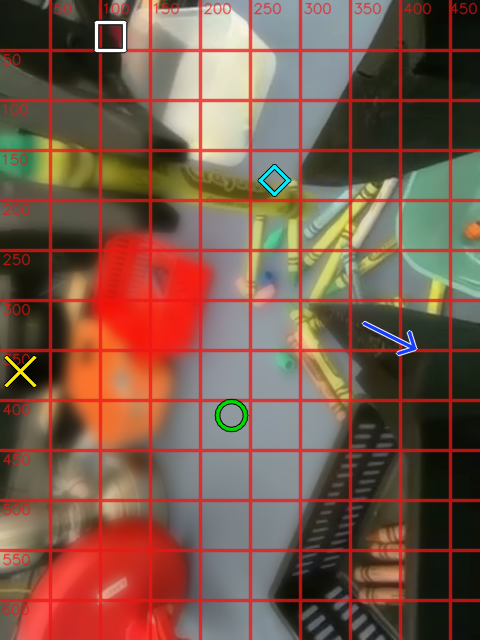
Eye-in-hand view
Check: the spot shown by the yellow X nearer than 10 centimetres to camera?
No.
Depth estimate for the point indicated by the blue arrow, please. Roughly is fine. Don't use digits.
Six centimetres.
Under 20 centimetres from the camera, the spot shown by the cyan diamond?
No.
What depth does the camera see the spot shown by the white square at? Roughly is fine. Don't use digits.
Thirteen centimetres.
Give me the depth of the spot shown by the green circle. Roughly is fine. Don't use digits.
Forty centimetres.
